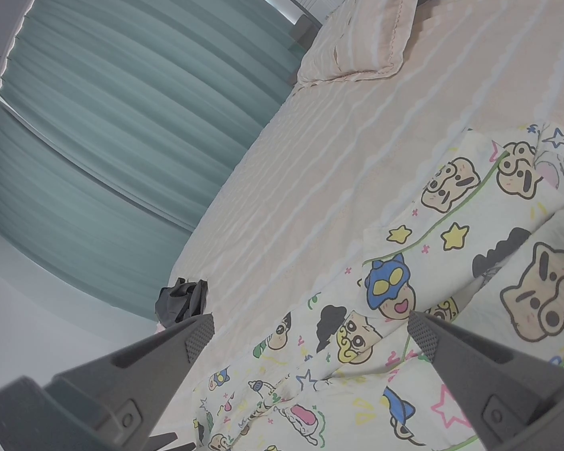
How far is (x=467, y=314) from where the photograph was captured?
0.089 m

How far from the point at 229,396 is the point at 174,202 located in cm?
159.1

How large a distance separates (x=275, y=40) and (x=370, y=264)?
1609 mm

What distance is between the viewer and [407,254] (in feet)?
0.474

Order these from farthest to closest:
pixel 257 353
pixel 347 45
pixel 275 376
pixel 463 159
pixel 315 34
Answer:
1. pixel 315 34
2. pixel 347 45
3. pixel 257 353
4. pixel 275 376
5. pixel 463 159

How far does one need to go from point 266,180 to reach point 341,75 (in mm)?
371

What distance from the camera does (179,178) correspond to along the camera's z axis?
1.492 metres

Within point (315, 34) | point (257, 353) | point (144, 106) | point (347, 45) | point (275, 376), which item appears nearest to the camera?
point (275, 376)

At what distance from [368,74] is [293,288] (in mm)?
469

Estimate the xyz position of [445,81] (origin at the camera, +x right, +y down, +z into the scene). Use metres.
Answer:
(0.220, -0.197, 0.191)

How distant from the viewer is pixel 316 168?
0.373 m

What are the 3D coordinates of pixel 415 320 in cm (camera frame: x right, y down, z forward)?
(6.0, 4.5, 7.9)

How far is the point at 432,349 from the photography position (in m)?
0.064

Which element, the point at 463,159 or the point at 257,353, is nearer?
the point at 463,159

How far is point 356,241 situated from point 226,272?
0.380m

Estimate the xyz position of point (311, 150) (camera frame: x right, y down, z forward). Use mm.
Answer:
(61, -164, 431)

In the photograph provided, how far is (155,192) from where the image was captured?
1.508m

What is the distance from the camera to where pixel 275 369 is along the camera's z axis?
0.219m

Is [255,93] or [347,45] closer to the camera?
[347,45]

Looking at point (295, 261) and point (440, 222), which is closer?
point (440, 222)

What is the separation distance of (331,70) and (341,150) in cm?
36.1

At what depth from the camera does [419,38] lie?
0.278 meters

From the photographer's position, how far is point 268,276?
338 mm
